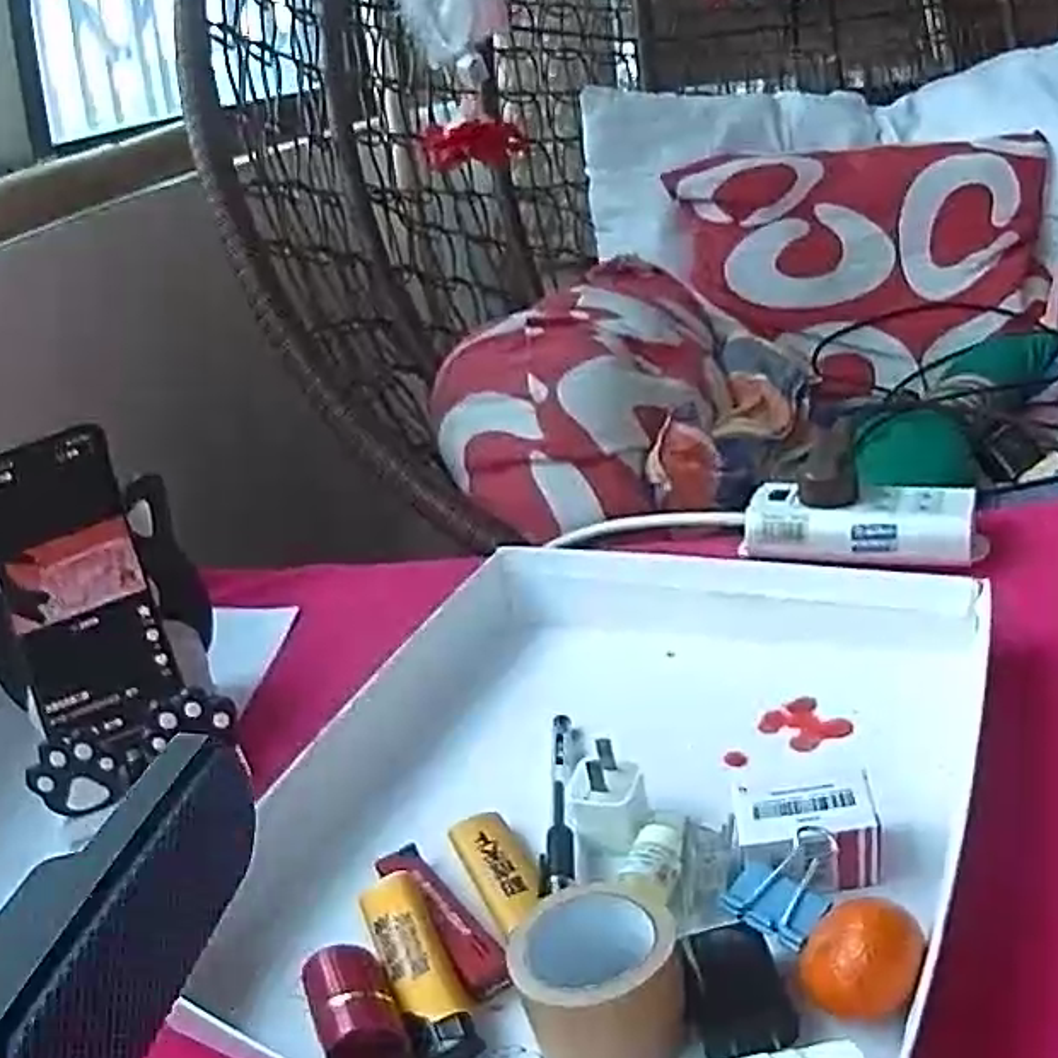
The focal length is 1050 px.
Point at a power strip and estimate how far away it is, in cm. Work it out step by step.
Pixel: (862, 521)
Endpoints: (741, 526), (976, 528)
Span in the image = √((976 − 741)² + (528 − 526)²) = 235 px
Physical span ≈ 12.6 cm
Depth = focal length × physical span / span in the image = 1050 × 12.6 / 235 = 56.3 cm
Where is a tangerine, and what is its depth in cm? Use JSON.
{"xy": [855, 958], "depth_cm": 28.9}
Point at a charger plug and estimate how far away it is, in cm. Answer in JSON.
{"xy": [608, 801], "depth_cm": 37.4}
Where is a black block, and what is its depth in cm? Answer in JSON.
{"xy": [738, 990], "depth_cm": 29.6}
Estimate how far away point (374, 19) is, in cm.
82.5
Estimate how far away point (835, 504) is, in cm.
56.6
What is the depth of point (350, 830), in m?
0.405
